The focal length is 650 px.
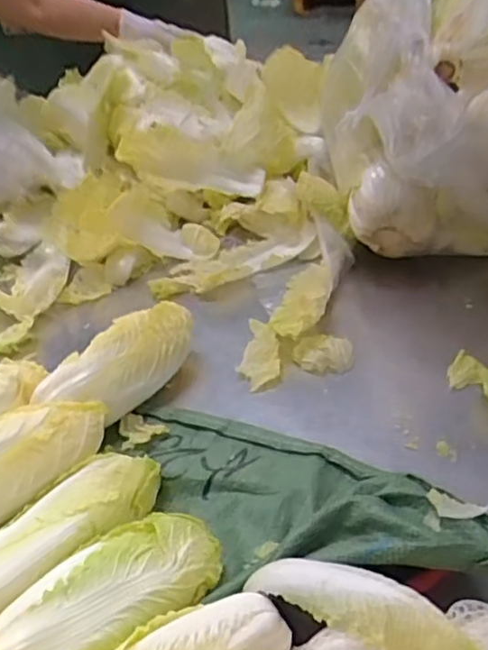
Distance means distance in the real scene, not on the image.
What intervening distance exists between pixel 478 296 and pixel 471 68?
31.8 centimetres

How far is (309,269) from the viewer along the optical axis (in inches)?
41.39

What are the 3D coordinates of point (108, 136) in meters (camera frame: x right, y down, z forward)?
(-0.271, -0.372, 1.409)

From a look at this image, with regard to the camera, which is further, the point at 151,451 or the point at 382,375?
the point at 382,375

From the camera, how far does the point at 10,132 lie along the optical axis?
1159mm

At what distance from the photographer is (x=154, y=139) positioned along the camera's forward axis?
1.152 m

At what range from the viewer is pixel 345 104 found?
1.020 m

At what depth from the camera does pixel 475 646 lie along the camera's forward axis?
0.465 m

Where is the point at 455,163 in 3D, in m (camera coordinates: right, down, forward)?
(0.260, -0.194, 0.821)

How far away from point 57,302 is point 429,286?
0.588 m

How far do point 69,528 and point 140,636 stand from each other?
0.437ft

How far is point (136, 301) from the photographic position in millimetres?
1081

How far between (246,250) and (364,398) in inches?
15.45

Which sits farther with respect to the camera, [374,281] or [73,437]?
[374,281]

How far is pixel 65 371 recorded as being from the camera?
806 millimetres

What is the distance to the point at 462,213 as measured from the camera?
3.017 ft

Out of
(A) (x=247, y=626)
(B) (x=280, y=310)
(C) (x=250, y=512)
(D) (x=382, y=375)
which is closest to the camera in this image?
(A) (x=247, y=626)

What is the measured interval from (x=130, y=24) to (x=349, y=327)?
34.08 inches

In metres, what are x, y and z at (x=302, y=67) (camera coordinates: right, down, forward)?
(0.113, -0.472, 1.293)

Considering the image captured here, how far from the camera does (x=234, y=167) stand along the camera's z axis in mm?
1167

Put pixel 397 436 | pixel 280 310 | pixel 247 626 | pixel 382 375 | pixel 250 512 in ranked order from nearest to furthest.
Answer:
pixel 247 626
pixel 250 512
pixel 397 436
pixel 382 375
pixel 280 310

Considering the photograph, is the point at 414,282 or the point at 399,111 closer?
the point at 399,111

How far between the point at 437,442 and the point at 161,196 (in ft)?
2.262
